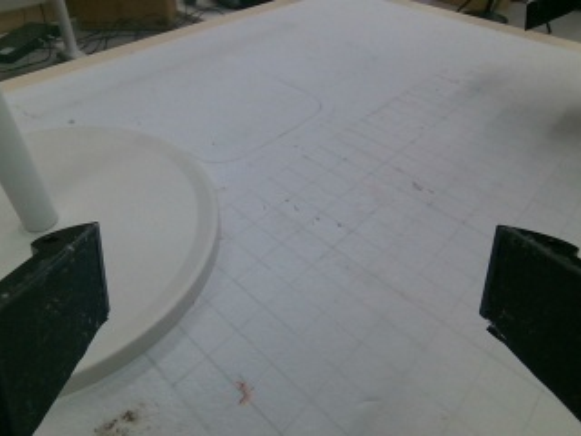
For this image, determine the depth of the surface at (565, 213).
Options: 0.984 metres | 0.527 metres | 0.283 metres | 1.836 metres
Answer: 0.283 metres
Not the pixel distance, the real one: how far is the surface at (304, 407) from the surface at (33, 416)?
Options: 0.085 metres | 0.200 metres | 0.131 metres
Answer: 0.131 metres
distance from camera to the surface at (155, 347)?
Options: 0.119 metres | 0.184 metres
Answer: 0.184 metres
